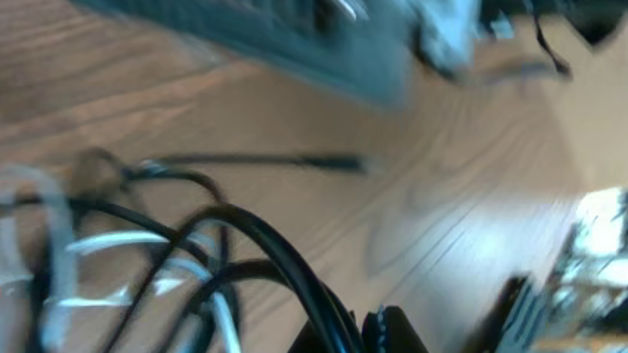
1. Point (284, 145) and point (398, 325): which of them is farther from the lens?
It's point (284, 145).
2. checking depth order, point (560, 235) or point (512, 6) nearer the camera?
Point (512, 6).
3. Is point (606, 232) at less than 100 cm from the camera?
No.
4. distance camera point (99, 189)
That's 33.3 cm.
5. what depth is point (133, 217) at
It's roughly 34.3 cm from the lens.
